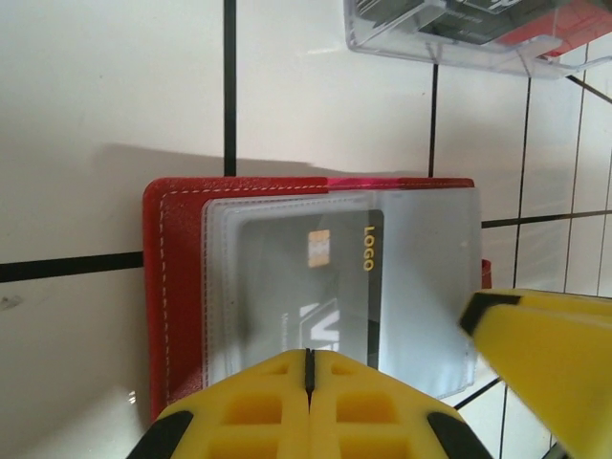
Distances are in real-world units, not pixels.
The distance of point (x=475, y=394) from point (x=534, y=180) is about 5.5 inches.
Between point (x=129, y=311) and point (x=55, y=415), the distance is 1.1 inches.
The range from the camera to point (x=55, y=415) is 3.3 inches.
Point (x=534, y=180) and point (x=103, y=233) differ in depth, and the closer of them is point (x=103, y=233).
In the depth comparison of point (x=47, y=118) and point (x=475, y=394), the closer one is point (x=47, y=118).
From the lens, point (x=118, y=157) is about 3.5 inches away.
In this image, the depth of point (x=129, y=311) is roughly 3.7 inches.
